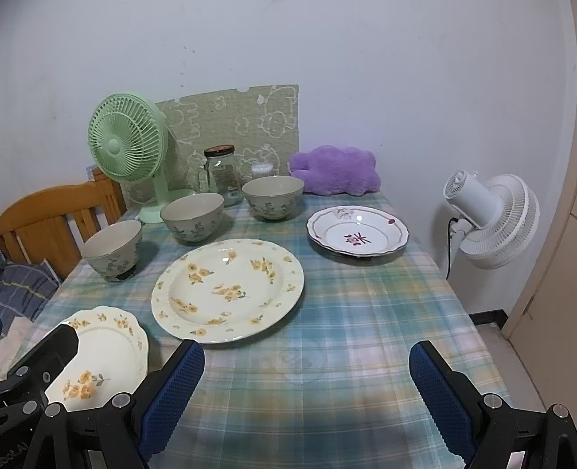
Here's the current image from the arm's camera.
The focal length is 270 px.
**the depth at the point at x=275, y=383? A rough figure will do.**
10 inches

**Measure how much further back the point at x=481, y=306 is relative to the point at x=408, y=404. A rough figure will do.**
33 inches

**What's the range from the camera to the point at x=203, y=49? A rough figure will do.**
22 inches

